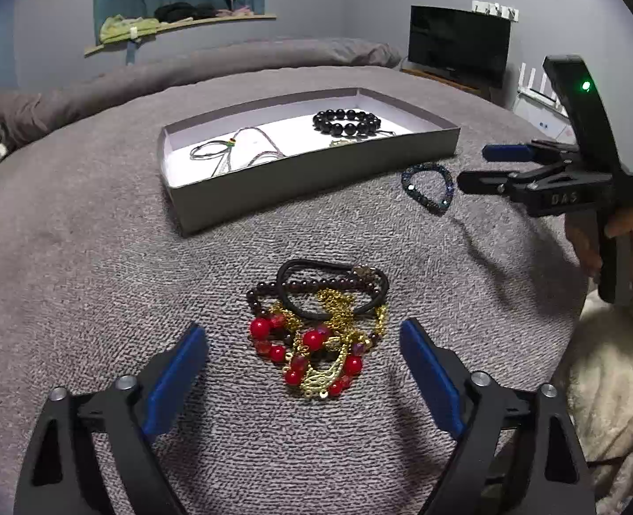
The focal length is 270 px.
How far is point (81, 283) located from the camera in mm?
126

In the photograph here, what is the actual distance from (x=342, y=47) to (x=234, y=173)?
1.011 meters

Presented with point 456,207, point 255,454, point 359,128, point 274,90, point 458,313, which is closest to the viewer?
point 255,454

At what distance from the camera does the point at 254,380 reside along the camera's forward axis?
0.379 feet

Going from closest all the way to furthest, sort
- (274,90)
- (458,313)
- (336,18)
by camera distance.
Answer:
(458,313) → (274,90) → (336,18)

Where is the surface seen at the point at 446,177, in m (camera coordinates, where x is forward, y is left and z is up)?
(0.225, -0.121, 0.073)

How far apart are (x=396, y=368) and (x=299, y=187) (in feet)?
0.445

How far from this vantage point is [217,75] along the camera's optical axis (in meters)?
0.671

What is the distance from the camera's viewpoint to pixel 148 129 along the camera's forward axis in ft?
1.138

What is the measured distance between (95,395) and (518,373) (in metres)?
0.207

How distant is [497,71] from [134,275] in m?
1.679

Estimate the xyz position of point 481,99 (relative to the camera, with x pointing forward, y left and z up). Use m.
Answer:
(0.617, -0.511, 0.476)

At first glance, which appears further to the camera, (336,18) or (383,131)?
(336,18)

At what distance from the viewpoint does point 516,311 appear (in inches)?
6.05

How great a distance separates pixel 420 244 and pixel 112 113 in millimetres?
771

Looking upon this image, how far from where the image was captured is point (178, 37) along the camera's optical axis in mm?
1382

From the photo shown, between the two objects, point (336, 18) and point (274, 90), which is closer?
point (274, 90)

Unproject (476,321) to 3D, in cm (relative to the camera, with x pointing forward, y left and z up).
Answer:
(14.9, -10.2, -4.1)

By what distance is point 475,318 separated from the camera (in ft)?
0.494

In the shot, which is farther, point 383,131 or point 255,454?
point 383,131

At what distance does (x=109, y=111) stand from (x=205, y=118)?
55.4cm

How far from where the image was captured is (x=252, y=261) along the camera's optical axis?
15.2cm

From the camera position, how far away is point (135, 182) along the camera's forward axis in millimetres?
225
